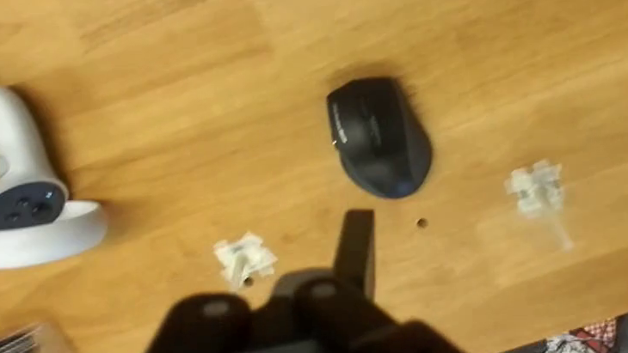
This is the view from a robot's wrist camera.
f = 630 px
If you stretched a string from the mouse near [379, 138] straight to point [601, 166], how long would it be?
Approximately 18.6 cm.
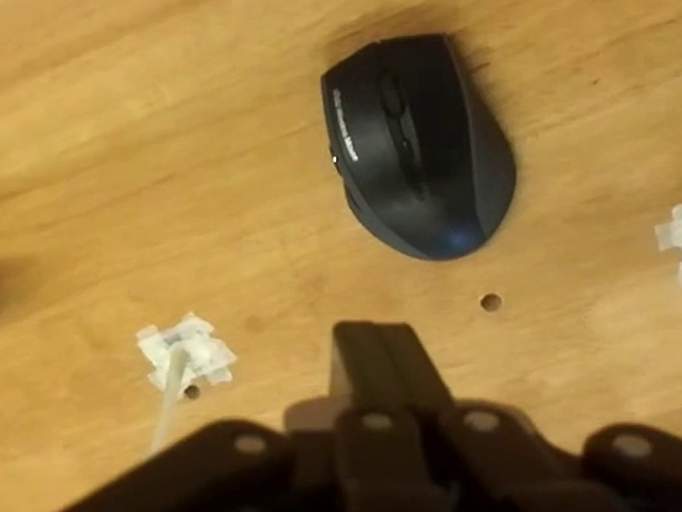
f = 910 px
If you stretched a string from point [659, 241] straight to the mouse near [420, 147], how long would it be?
Approximately 12.2 cm.
